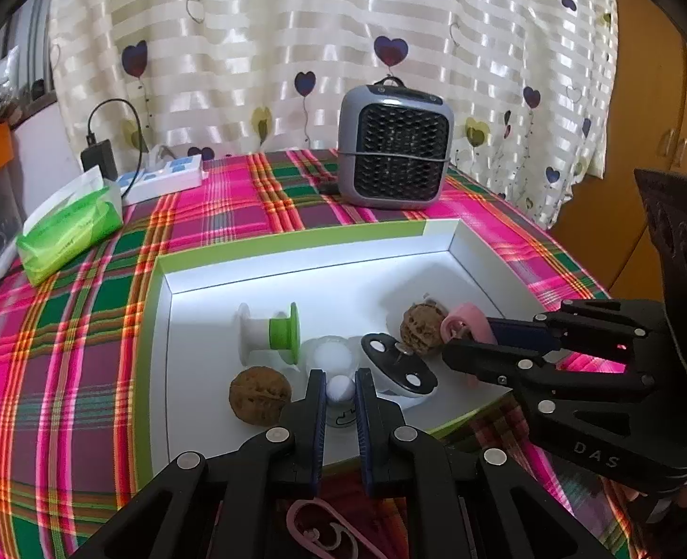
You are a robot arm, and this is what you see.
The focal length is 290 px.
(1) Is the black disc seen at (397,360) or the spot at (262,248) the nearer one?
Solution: Pretty sure it's the black disc seen at (397,360).
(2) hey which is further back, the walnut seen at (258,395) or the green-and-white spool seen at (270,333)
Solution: The green-and-white spool is the farther one.
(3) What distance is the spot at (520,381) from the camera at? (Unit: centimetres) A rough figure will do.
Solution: 10 cm, roughly.
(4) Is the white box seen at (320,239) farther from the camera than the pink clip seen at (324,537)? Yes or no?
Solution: Yes.
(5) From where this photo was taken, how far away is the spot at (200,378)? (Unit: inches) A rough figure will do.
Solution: About 6 in from the camera.
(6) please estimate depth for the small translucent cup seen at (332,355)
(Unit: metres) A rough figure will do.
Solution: About 0.14 m from the camera.
